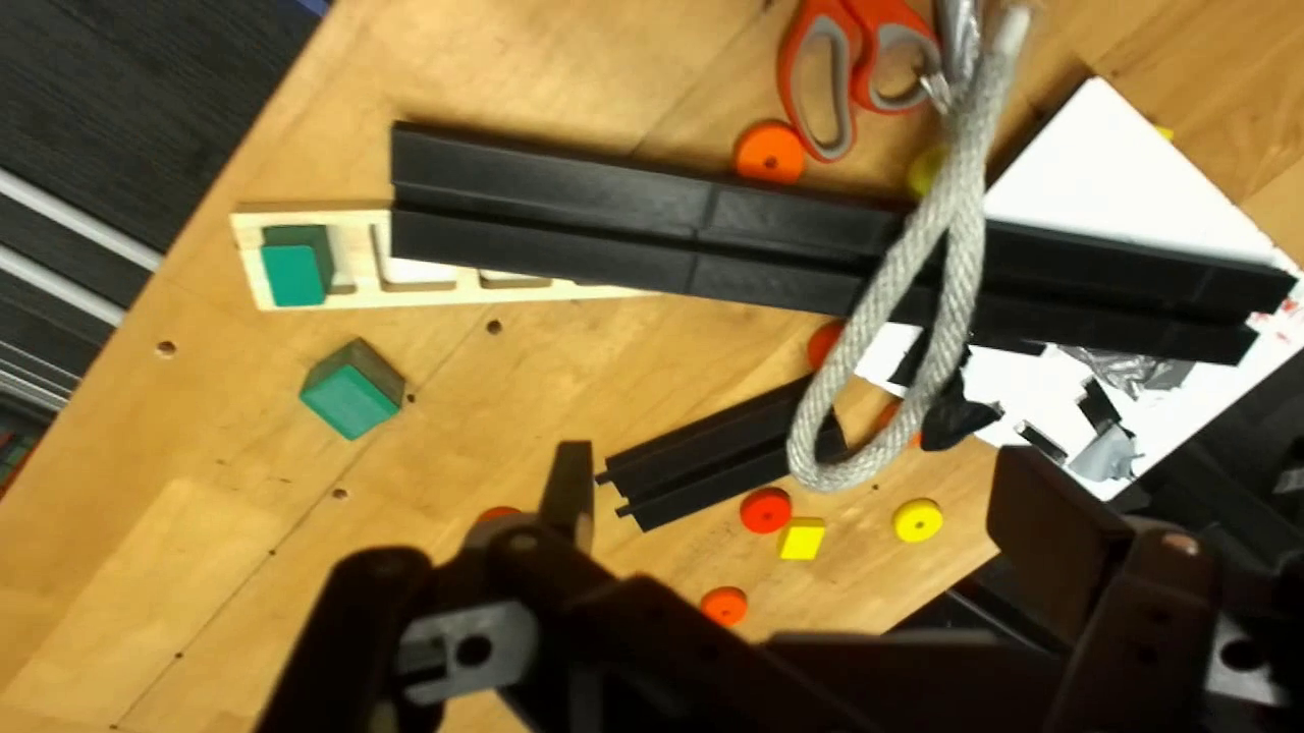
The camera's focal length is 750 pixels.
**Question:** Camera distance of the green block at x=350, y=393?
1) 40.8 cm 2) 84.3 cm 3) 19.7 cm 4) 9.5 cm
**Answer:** 1

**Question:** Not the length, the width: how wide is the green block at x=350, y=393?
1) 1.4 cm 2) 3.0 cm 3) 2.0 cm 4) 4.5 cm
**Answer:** 4

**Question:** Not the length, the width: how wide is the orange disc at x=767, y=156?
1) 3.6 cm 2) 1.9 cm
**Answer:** 1

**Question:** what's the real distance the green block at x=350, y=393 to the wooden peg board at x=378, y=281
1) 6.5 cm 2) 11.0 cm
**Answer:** 1

